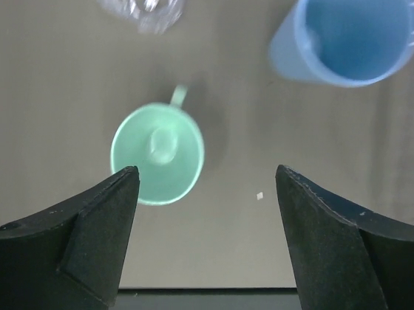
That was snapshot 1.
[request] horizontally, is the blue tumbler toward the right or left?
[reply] right
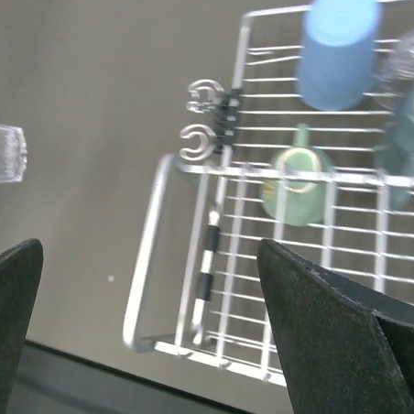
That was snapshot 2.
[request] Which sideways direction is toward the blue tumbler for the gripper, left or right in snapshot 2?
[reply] right
